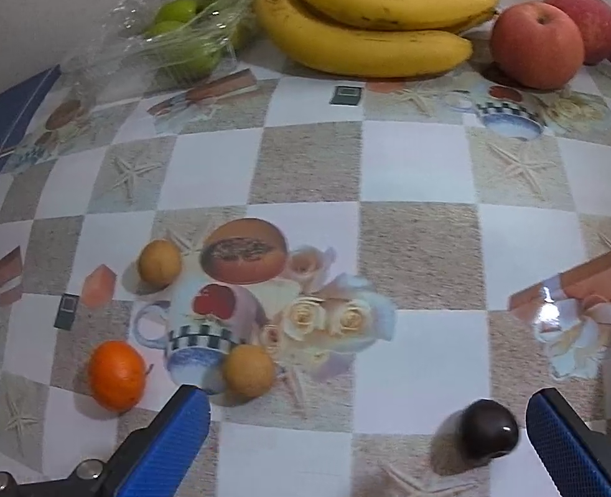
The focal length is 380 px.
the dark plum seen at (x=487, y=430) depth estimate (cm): 13
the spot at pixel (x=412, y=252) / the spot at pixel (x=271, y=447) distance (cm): 12
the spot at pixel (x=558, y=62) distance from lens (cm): 20
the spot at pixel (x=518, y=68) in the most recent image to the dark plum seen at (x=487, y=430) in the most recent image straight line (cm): 24
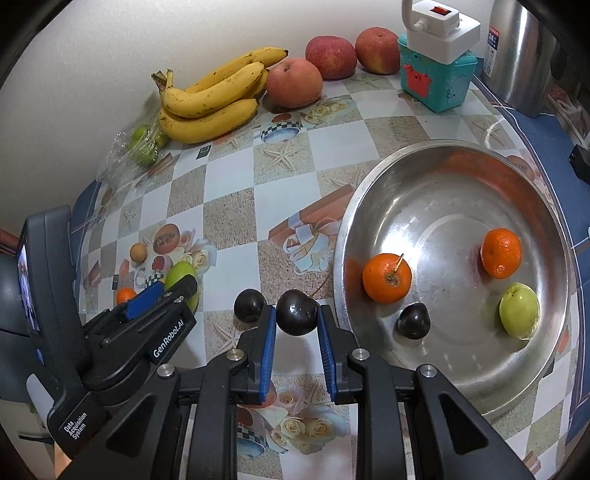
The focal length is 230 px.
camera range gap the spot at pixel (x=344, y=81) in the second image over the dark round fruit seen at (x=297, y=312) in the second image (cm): 13
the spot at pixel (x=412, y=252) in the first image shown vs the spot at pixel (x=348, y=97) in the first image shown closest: spot at pixel (x=412, y=252) in the first image shown
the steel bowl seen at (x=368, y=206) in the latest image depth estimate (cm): 17
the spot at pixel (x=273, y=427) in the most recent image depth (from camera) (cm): 16
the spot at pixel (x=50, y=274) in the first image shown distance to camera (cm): 24
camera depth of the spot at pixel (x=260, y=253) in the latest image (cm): 21
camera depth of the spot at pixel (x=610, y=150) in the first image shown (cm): 20
